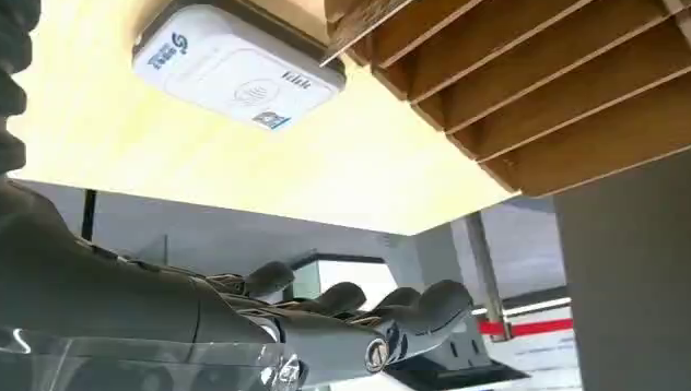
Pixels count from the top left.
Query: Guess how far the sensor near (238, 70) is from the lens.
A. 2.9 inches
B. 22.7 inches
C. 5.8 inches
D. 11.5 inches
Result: D
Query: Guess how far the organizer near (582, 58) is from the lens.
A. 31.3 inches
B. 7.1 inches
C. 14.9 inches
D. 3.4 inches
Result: B
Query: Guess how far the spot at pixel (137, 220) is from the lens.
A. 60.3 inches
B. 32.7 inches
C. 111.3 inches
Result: C
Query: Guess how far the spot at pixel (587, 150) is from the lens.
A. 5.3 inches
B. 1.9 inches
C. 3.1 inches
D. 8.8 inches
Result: D
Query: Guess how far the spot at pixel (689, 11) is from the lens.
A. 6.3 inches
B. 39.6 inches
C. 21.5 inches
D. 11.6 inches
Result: A
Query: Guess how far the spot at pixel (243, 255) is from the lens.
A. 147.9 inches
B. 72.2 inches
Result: A
